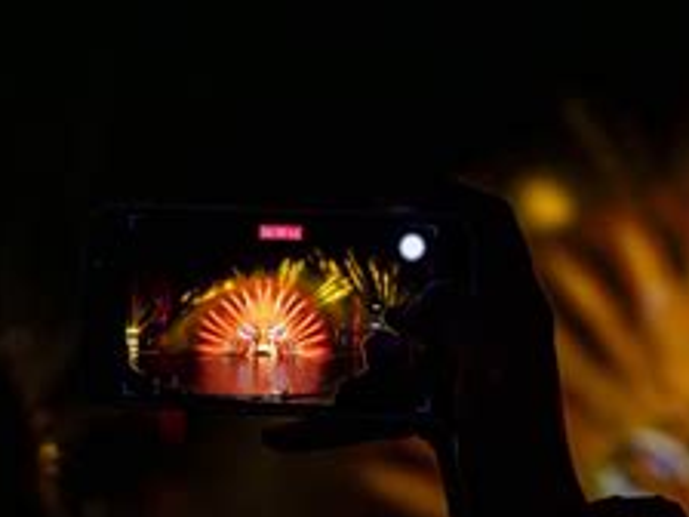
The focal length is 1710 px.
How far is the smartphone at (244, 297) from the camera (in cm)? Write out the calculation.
Opposite edges: (89, 268), (445, 273)
Actual span across the view ≈ 20.0 cm
Span in pixels = sqrt((445 - 89)^2 + (273 - 268)^2) = 356 px
Depth = focal length * actual span / span in pixels = 1710 * 20.0 / 356 = 96.1 cm
